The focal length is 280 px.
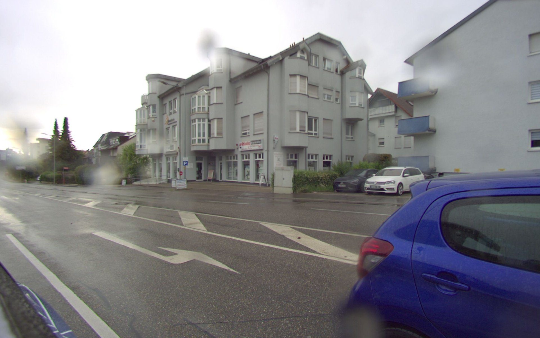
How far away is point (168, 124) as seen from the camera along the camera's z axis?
31.4m

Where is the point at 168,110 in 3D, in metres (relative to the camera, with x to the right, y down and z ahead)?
(-10.90, -6.24, 31.37)

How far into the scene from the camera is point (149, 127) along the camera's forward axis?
32975 millimetres

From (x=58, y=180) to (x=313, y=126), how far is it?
47.7 m

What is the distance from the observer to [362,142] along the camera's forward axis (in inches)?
1164

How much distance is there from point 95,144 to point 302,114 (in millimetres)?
74234

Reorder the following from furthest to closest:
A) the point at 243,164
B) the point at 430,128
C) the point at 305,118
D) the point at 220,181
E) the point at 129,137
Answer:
the point at 129,137
the point at 220,181
the point at 243,164
the point at 305,118
the point at 430,128

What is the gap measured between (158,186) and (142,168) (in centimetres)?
1505

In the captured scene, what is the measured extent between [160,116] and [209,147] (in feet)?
31.5

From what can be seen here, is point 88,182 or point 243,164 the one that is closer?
point 243,164

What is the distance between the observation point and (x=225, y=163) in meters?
27.8

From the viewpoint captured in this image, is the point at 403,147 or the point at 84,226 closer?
the point at 84,226

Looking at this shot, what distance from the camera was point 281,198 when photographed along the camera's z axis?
16.4 metres

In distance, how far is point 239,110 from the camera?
83.5ft

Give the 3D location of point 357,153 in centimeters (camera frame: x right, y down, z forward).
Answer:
(942, -145, 2896)

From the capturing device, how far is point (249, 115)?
24.2m

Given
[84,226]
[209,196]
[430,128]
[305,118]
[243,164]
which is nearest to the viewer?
[84,226]

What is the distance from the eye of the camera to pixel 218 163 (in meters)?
29.0

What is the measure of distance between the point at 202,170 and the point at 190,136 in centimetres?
373

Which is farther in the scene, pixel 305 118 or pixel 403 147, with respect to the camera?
pixel 403 147

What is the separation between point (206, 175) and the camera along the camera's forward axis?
98.5 feet

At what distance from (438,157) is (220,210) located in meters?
16.4

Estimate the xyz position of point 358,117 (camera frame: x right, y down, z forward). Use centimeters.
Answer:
(892, -473, 2702)
